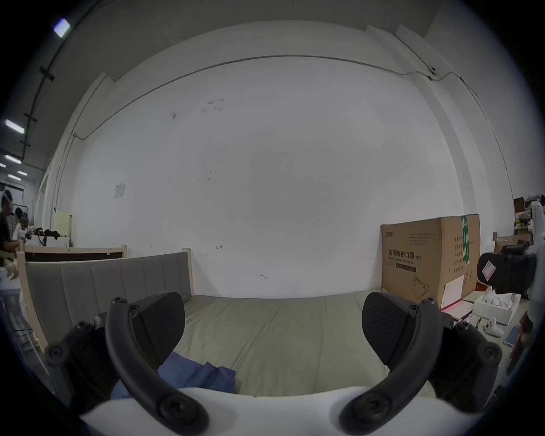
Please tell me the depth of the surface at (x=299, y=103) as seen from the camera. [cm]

Estimated at 127.5 cm.

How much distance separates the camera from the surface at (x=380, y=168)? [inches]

45.1 in.

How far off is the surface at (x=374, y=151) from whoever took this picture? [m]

Depth: 1.164 m.

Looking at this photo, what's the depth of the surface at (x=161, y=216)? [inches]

Somewhere near 49.3 in.

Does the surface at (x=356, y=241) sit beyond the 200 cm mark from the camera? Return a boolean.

False

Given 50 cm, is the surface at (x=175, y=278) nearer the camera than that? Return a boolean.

False

